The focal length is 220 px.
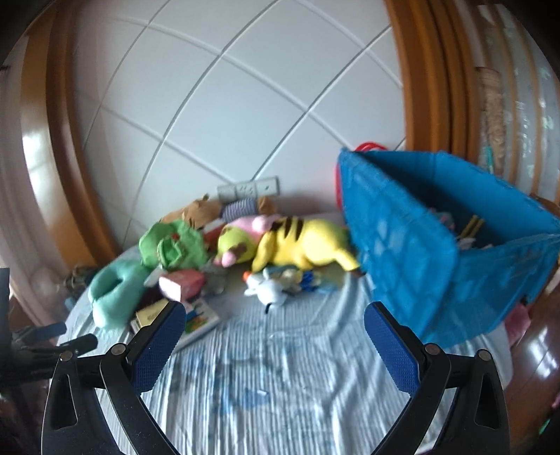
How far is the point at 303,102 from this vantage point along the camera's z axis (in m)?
0.752

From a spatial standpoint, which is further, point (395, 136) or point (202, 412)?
point (395, 136)

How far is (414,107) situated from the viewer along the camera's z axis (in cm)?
66.9

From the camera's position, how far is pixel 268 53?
64.1 cm

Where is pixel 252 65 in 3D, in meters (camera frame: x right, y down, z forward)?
(-0.102, -0.628, 0.661)

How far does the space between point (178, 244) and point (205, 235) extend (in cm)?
10.0

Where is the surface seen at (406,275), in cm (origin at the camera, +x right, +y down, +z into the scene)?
(16.5, 6.0, 24.3)

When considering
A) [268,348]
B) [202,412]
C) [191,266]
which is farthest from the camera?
[191,266]

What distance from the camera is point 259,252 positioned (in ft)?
1.916

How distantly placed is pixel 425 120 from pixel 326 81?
45.6 centimetres

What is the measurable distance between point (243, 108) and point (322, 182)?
450 mm

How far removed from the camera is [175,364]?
0.373 meters

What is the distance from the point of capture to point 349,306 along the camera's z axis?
477mm

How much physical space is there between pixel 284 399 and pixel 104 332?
56.0 cm

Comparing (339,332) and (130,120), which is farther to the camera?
(130,120)

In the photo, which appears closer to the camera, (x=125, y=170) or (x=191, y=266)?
(x=191, y=266)

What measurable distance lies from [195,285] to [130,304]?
7.77 inches

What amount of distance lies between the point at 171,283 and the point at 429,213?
1.833 ft

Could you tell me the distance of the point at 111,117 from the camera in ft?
2.130

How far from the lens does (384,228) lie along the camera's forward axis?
1.043 ft

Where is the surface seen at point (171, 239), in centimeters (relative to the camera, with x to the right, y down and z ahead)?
(-32.2, 3.3, 58.8)

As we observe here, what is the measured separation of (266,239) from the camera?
1.913 feet

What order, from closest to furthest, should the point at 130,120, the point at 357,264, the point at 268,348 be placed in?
the point at 268,348 → the point at 357,264 → the point at 130,120
